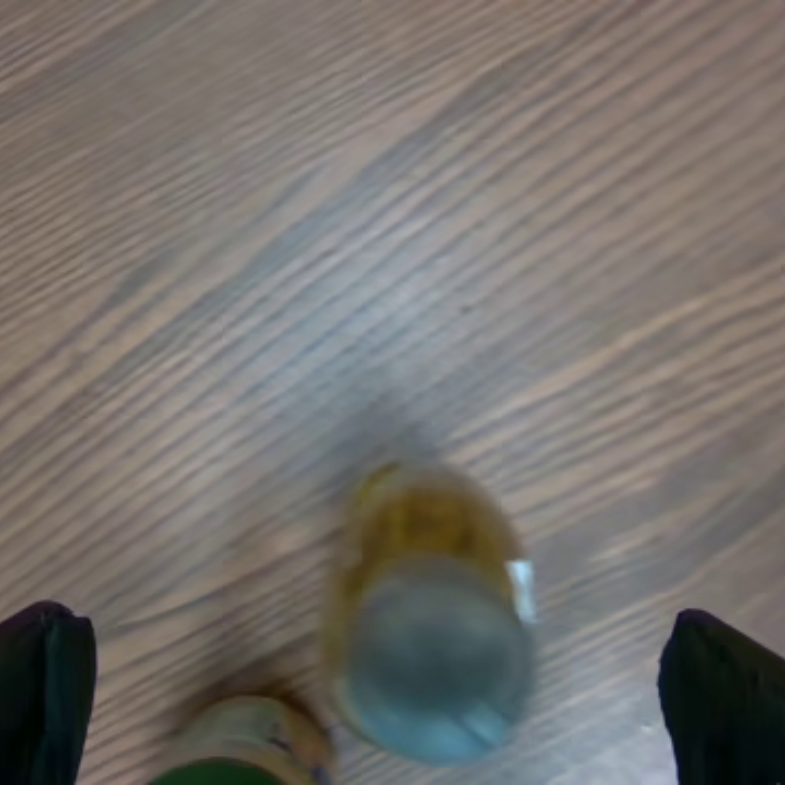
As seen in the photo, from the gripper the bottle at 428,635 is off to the right.
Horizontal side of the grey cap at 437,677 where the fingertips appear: left
